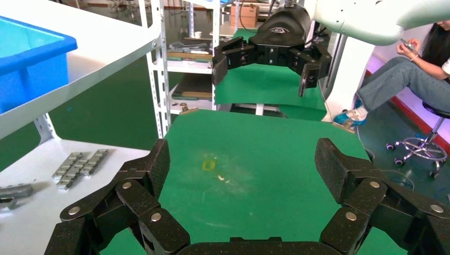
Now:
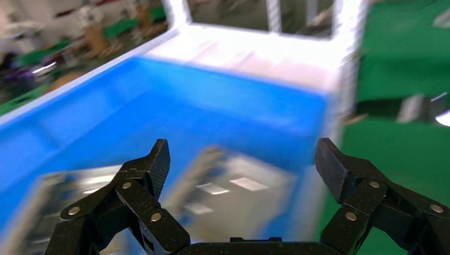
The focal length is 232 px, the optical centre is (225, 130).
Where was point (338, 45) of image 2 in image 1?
[150, 31]
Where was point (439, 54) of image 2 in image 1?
[269, 70]
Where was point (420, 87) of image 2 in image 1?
[261, 95]
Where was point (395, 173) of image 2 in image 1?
[208, 150]
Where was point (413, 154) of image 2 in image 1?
[226, 135]
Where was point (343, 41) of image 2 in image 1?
[152, 27]
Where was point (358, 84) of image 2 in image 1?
[217, 91]
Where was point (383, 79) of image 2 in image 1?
[235, 88]
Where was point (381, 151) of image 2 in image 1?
[203, 134]
